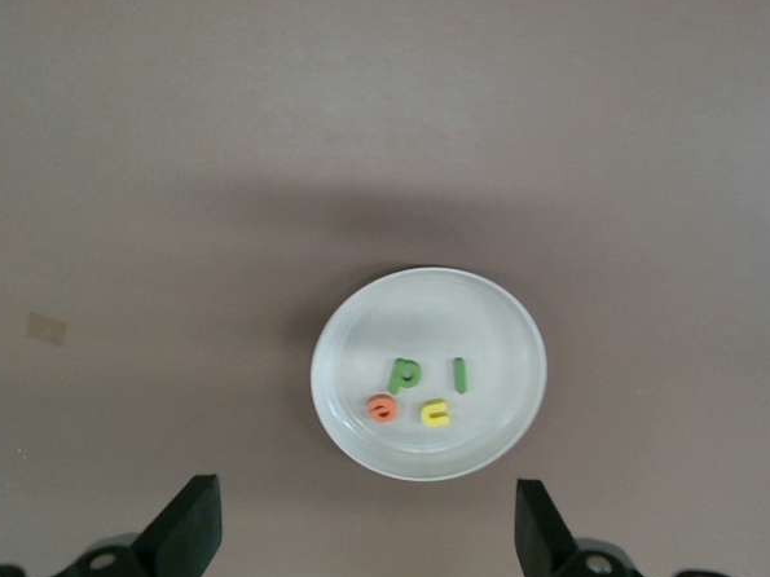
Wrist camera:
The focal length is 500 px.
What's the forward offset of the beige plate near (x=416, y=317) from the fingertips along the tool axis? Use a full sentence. The fingertips would draw even with the beige plate near (x=416, y=317) after a forward move of 27.0 centimeters.
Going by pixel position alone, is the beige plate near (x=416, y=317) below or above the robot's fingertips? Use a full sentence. The beige plate near (x=416, y=317) appears above the robot's fingertips in the camera image.
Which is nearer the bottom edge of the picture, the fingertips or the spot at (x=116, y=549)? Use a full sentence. The spot at (x=116, y=549) is nearer the bottom of the picture than the fingertips.
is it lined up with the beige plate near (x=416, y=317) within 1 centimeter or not Nope.
